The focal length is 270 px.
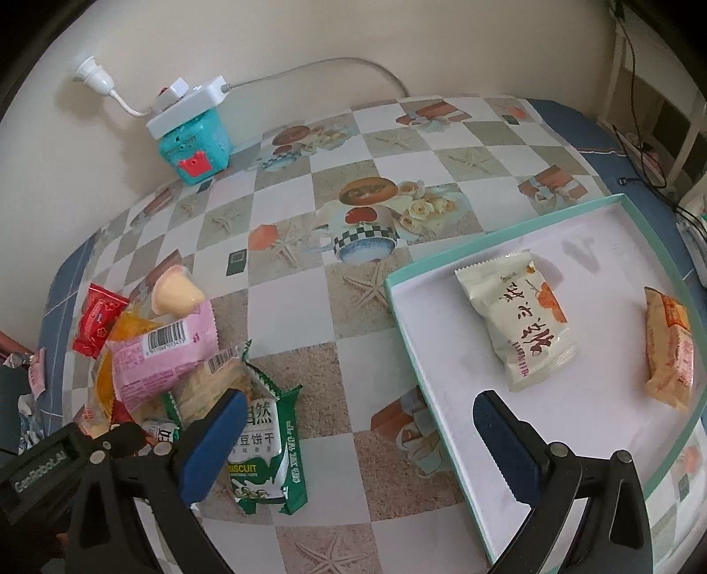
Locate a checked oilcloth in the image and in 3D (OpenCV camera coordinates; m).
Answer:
(283, 309), at (-0.055, -0.001, 0.194)

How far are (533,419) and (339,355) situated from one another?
0.13 metres

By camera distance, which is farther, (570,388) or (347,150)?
(347,150)

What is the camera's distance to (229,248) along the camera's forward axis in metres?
0.23

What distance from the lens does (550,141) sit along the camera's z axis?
9.31 inches

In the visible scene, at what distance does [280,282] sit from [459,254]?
0.13 metres

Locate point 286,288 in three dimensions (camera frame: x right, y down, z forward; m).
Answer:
(-0.054, -0.017, 0.201)

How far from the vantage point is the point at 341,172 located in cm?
24.8

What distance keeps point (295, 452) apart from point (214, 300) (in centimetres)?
14.2

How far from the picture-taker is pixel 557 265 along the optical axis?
0.17 meters

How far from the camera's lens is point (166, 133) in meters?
0.23

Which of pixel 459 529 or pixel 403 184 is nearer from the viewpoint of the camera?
pixel 459 529

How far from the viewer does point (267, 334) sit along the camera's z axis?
18.8 centimetres

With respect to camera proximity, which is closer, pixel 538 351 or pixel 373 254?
pixel 538 351

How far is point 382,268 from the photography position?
0.20 meters

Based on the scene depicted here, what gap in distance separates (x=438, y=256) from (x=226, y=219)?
0.709 ft

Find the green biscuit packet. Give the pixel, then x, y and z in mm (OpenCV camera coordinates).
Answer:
(265, 446), at (-52, 76, 132)

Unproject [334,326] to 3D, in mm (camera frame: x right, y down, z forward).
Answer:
(-16, 10, 183)

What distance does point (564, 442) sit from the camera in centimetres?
12.2
